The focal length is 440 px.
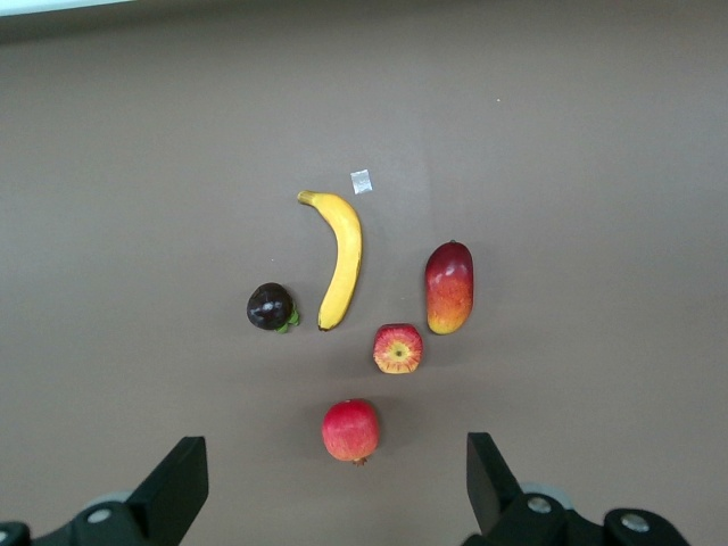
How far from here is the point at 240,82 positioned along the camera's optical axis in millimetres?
598

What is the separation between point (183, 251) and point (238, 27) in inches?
12.39

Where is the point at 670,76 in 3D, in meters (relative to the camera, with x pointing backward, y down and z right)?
(-0.585, -0.270, 0.406)

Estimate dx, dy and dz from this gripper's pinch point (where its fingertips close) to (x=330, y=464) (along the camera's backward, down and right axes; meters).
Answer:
(-0.467, 0.206, -0.043)

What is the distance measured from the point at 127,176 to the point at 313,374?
0.379 meters

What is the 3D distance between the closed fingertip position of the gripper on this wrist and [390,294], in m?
0.454

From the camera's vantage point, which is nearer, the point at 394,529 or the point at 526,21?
the point at 526,21

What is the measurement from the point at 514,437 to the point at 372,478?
211 mm

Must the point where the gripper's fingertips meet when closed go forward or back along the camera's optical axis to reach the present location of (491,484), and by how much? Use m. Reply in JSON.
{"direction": "back", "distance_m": 0.046}

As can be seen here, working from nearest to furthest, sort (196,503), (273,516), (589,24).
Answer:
(196,503), (589,24), (273,516)

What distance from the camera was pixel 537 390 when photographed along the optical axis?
0.617m

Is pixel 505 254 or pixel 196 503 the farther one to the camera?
pixel 505 254

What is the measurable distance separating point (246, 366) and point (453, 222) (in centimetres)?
35.4

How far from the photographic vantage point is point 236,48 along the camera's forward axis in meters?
0.595

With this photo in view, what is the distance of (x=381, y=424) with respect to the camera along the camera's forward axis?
2.055 feet

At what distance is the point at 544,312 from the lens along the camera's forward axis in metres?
0.610

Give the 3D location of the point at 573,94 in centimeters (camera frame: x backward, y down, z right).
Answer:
(-59.0, -24.7, 27.8)

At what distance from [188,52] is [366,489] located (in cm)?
66.0

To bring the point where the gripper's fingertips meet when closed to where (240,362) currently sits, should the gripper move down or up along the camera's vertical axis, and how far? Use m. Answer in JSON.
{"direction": "down", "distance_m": 0.058}

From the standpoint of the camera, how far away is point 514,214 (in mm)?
603

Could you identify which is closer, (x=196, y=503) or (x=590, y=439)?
(x=196, y=503)

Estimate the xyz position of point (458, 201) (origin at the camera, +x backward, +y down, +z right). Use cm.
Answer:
(-60.4, -10.4, 12.5)

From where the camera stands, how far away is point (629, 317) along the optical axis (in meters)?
0.607

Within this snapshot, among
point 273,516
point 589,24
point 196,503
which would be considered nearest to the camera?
point 196,503

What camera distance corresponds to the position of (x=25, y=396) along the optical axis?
634mm

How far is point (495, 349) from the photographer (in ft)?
2.019

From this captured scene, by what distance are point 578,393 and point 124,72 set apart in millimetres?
772
